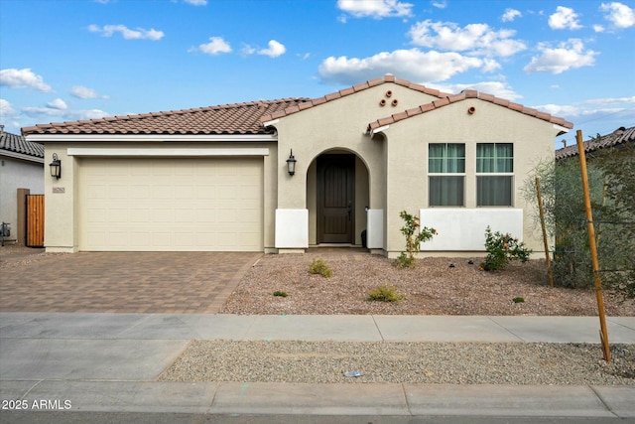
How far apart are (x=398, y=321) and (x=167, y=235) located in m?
9.04

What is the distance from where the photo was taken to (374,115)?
1345 cm

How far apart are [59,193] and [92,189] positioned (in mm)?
866

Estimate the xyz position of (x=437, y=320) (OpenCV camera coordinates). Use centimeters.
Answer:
(172, 155, 711)

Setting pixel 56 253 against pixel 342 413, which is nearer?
pixel 342 413

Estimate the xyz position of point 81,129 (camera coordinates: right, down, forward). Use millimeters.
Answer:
(-6549, -2289, 13773)

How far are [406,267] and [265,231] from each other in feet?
14.5

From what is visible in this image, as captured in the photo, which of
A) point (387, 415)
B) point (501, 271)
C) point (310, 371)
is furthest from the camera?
point (501, 271)

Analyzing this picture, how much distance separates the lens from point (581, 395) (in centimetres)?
452

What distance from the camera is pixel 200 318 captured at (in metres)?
7.14

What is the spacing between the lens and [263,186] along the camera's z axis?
1398 centimetres

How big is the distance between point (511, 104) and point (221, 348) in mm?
9783

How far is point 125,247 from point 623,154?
1264 centimetres

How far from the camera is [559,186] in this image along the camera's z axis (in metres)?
9.06

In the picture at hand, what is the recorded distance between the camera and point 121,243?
14.2m

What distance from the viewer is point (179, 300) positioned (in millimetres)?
8258

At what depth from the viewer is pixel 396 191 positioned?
40.7 ft

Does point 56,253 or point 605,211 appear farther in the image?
point 56,253

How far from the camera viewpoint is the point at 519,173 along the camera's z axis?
12.3 m

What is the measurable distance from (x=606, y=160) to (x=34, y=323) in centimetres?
750

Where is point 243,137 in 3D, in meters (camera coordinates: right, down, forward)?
(-2.01, -2.03, 13.50)

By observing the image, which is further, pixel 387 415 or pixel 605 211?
pixel 605 211

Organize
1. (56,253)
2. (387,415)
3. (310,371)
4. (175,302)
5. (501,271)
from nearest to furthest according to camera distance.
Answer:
(387,415), (310,371), (175,302), (501,271), (56,253)
